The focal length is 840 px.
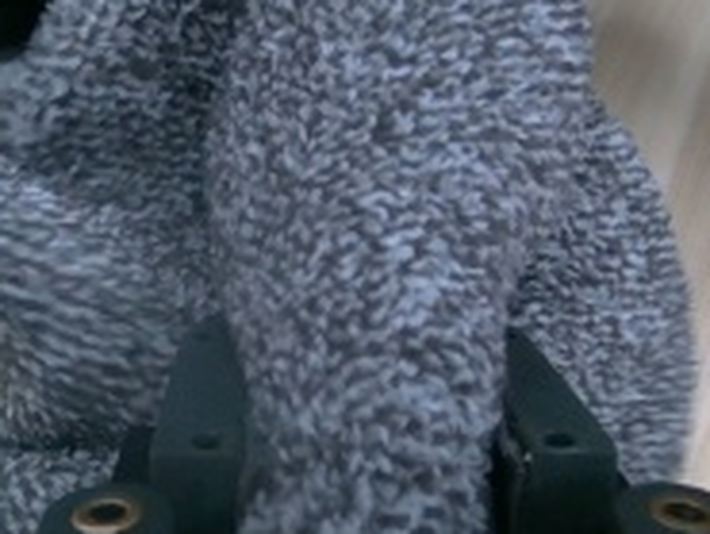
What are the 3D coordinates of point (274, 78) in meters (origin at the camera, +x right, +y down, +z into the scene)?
(-0.009, -0.019, 0.088)

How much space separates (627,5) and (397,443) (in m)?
0.189

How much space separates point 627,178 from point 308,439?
0.209ft

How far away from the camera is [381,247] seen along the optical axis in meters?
0.074

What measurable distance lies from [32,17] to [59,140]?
1.44 inches

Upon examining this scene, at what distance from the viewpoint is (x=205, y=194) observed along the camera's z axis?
0.310 feet

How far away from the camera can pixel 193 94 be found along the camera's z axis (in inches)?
3.73

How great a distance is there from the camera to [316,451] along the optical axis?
66 mm

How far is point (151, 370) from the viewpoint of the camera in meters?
0.093

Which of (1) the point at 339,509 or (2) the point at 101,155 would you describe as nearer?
(1) the point at 339,509

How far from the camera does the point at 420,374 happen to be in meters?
0.069

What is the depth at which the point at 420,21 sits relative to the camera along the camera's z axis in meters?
0.088

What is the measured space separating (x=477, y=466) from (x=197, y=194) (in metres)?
0.047

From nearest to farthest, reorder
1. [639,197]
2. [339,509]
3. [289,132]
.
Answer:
[339,509] < [289,132] < [639,197]

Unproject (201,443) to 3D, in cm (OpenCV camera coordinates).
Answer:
(-1.3, 1.5, 6.9)

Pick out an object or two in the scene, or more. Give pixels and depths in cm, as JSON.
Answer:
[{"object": "grey sock", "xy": [358, 217], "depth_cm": 7.7}]

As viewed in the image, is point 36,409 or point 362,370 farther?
point 36,409

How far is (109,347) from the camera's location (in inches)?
3.58
